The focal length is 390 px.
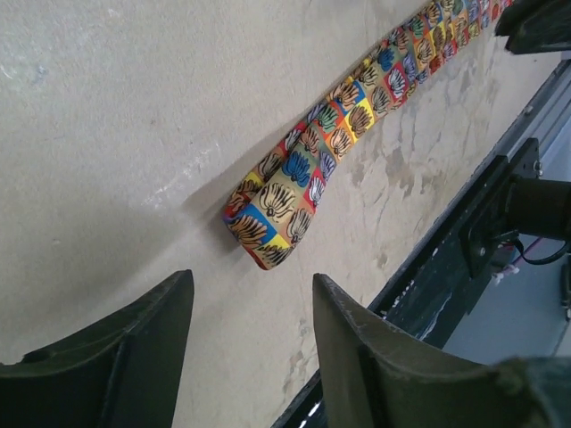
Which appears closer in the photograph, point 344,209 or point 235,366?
point 235,366

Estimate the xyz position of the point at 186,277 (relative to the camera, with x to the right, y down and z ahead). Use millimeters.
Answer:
(-35, 23, 135)

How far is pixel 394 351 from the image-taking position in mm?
75

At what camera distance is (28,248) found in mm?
139

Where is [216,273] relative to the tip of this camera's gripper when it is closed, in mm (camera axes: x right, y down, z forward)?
(-23, 6, 54)

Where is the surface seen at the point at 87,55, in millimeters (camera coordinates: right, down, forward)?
(-75, -60, 142)

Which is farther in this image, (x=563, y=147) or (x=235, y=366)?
(x=563, y=147)

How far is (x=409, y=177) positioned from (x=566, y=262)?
0.617 meters

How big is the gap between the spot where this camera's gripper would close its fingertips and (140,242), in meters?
0.057

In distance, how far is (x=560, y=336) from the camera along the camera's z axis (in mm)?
845

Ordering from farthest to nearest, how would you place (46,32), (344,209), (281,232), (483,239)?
(483,239)
(344,209)
(281,232)
(46,32)

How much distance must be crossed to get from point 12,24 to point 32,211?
0.212 ft

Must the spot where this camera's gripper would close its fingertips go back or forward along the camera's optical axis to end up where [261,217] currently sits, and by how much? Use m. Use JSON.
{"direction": "forward", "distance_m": 0.029}

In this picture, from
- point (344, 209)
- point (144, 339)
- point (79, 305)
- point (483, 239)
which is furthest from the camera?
point (483, 239)

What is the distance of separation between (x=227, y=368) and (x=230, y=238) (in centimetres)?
7.7

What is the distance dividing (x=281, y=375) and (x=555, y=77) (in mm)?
553

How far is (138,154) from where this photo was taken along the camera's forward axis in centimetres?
16.2

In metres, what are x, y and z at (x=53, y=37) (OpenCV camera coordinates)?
(-0.083, -0.063, 0.133)

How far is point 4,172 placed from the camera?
5.13 inches

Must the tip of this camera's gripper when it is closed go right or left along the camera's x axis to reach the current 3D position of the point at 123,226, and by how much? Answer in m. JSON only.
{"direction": "left", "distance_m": 0.057}

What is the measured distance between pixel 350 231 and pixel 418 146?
0.103 metres

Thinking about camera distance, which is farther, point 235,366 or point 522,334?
point 522,334

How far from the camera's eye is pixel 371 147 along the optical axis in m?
0.276

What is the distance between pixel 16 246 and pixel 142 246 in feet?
0.158

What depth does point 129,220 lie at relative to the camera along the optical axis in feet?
0.539

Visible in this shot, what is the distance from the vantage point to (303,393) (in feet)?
0.895

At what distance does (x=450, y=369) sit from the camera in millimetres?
60
